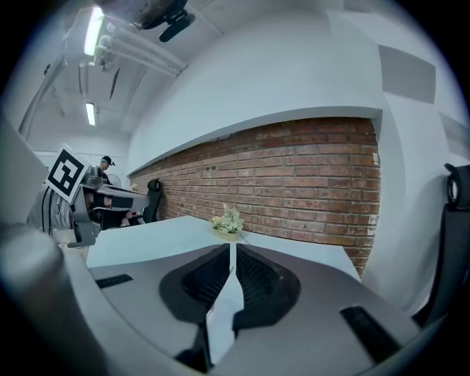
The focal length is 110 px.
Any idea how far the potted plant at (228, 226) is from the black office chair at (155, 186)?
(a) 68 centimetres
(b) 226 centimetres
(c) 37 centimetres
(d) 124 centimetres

(d)

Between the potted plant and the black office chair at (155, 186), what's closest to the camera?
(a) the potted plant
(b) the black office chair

(a)

